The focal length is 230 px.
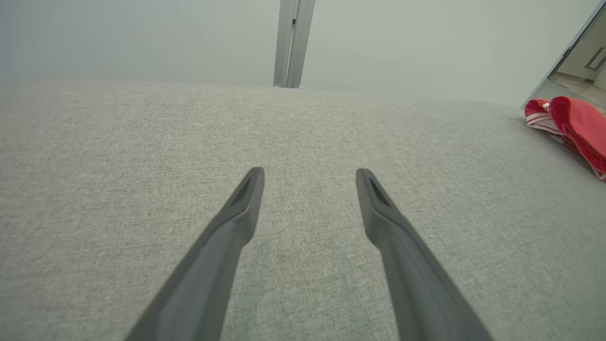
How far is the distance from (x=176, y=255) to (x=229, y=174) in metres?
0.07

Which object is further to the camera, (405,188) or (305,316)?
(405,188)

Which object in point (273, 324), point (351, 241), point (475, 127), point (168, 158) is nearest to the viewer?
point (273, 324)

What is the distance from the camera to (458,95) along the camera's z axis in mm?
814

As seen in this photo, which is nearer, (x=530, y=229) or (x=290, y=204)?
(x=290, y=204)

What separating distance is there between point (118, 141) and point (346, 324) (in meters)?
0.21

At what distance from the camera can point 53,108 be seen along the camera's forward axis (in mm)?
204

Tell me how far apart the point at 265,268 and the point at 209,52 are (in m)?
0.56

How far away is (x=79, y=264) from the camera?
0.361 feet

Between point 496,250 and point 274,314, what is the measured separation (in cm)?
16.5

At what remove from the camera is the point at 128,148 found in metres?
0.18

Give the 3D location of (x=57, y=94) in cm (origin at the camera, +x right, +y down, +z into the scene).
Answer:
(-25.7, -6.9, 22.5)

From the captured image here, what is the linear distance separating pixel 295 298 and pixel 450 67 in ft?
2.82

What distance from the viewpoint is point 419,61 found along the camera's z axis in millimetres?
687

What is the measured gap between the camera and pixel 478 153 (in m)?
0.27

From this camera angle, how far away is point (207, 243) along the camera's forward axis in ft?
0.22

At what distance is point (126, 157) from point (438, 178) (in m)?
0.26

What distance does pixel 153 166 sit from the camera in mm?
166

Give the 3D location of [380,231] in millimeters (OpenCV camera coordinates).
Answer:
(26, 24, 78)

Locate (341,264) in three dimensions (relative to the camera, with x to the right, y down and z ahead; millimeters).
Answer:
(22, 61, 135)

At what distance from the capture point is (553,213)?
209 millimetres

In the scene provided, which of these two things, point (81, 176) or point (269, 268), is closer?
point (269, 268)

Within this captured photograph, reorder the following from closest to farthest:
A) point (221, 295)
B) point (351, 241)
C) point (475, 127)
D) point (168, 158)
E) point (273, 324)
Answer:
point (221, 295), point (273, 324), point (351, 241), point (168, 158), point (475, 127)
